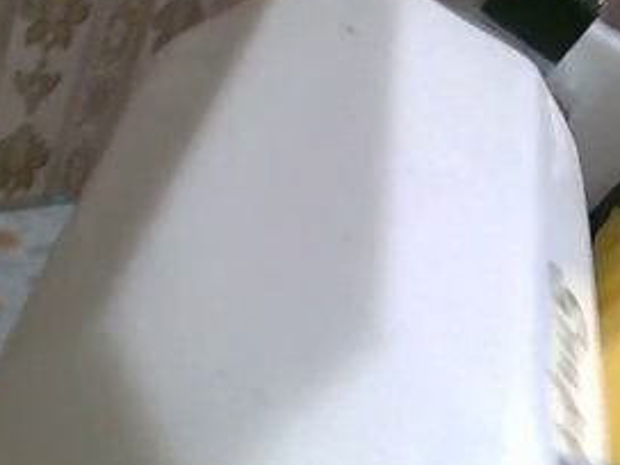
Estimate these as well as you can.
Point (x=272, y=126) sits 4 inches from the camera.
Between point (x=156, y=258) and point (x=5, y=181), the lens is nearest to point (x=156, y=258).
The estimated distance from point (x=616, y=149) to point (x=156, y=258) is 6 inches.
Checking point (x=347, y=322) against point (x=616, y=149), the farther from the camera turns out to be point (x=616, y=149).
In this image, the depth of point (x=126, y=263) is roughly 4 inches.
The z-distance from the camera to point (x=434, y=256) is 4 inches.
